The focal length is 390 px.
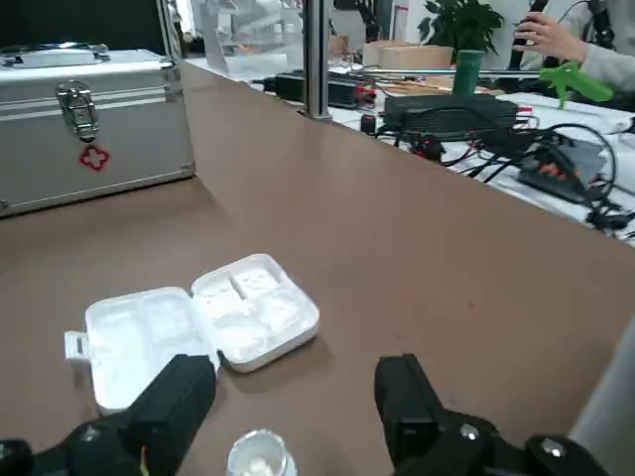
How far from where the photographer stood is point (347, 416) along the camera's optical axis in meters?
0.244

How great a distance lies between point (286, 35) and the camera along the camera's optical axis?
1.374 metres

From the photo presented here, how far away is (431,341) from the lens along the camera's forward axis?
29.8 centimetres

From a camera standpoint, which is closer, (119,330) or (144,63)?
(119,330)

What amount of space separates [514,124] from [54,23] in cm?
153.9

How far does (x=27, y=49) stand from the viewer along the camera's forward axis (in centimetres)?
43.0

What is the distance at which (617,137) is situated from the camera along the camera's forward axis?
732mm

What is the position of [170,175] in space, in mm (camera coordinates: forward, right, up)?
(534, -210, 94)

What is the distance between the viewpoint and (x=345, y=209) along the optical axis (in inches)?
18.89

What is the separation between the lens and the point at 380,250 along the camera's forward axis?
0.404 m

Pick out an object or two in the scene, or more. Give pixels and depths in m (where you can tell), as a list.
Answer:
- small clear medicine bottle [261,458]
- white medicine box [198,327]: 0.289 m

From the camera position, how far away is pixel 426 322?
314 mm

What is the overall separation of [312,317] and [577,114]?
0.931 metres

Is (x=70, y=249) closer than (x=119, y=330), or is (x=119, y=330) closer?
(x=119, y=330)

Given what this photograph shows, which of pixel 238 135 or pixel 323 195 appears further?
pixel 238 135

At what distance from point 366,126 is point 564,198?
1.302 feet

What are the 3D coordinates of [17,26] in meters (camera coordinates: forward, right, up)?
(1.292, -1.024, 0.730)

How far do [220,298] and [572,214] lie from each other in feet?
1.478
